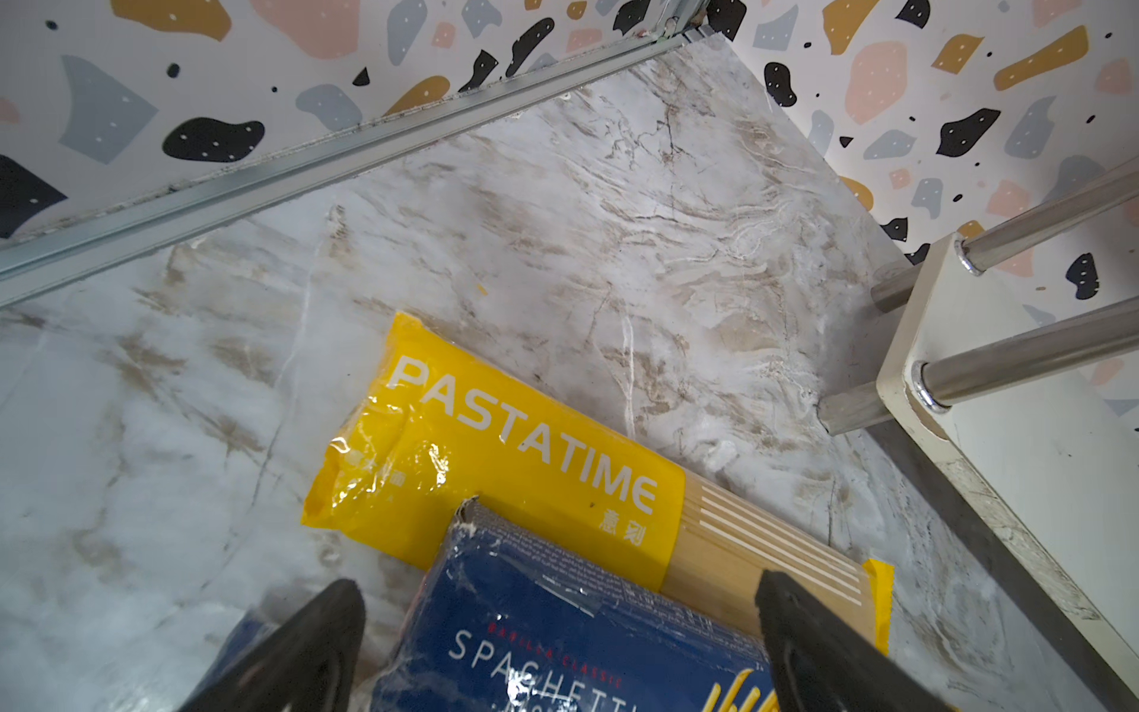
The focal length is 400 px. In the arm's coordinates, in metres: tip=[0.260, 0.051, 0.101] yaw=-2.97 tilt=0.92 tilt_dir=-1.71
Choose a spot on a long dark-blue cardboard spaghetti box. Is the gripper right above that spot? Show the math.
Long dark-blue cardboard spaghetti box: pixel (553, 653)
Spot straight below the gripper: (504, 590)
Gap right in the picture: about 0.018 m
Gap up in the picture: about -0.018 m
Picture right, in the arm's axes = (cos(yaw), sin(yaw)) = (cos(-2.97), sin(-2.97)) = (-0.985, -0.171)
Picture up, in the arm's axes = (-sin(yaw), cos(yaw)) = (0.171, -0.985)
Move = gap right * picture right + gap up * picture up = 0.018 * (-0.985, -0.171) + (-0.018) * (0.171, -0.985) = (-0.021, 0.015) m
Goal = tip + move = (0.260, 0.051) + (-0.021, 0.015) = (0.239, 0.066) m
Distance to move = sqrt((-0.021)^2 + 0.015^2) = 0.026 m
Lined up (within 0.02 m)? 0.026 >= 0.02, so no
